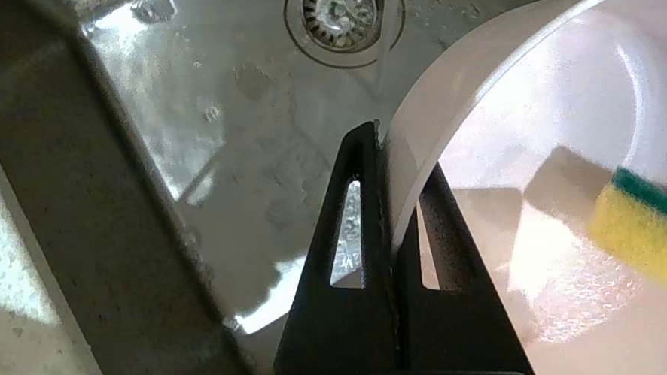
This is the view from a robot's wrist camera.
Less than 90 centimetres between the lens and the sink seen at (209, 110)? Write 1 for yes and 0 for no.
1
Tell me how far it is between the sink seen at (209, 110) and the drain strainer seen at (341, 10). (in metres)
Best guess: 0.162 metres.
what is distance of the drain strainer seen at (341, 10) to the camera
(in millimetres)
That's 474 millimetres.
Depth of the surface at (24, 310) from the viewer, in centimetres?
Roughly 21.3 centimetres from the viewpoint.
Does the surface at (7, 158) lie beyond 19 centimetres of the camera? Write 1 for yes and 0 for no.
1
